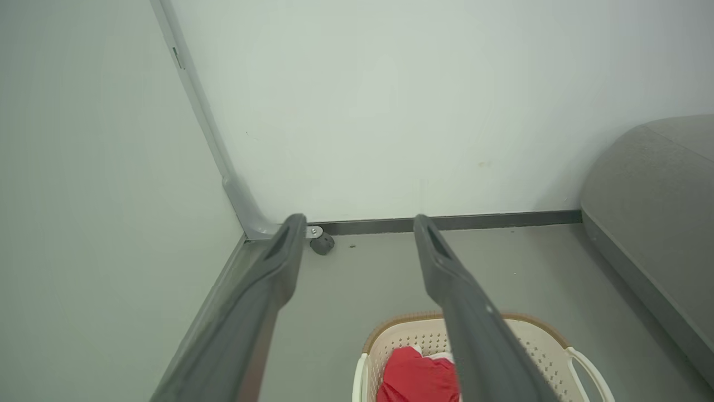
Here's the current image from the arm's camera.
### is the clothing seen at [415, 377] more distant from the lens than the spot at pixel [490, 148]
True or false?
false

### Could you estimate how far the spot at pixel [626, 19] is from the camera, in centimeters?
45.3 cm

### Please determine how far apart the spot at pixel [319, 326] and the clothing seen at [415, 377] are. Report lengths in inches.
9.0 in

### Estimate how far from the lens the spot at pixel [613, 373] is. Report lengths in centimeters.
45.4 cm

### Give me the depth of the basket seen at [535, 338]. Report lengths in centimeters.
39.8 cm

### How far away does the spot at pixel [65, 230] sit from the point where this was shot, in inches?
12.0 in

